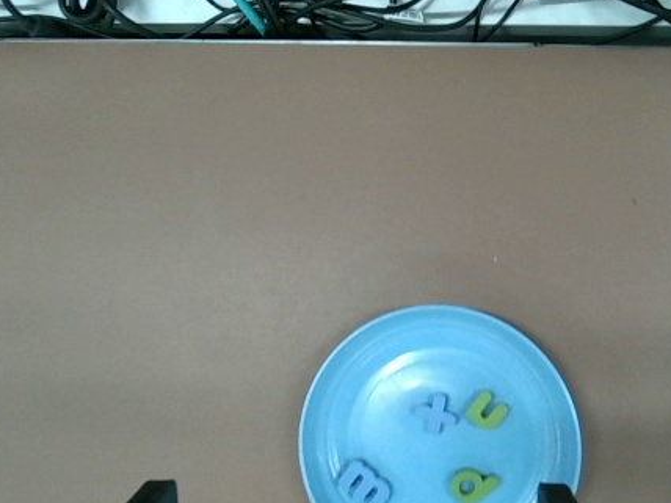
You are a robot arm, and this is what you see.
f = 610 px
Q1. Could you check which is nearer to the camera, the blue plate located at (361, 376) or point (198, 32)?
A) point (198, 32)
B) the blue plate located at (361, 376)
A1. B) the blue plate located at (361, 376)

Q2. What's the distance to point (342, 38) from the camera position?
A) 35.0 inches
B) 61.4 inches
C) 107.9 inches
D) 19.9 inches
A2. D) 19.9 inches

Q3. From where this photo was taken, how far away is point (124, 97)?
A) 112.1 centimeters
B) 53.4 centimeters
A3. B) 53.4 centimeters

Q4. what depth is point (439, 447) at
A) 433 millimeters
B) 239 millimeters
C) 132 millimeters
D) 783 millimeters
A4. A) 433 millimeters

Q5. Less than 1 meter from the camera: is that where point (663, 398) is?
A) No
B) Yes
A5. B) Yes

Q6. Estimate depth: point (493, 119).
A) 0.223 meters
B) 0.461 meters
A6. B) 0.461 meters

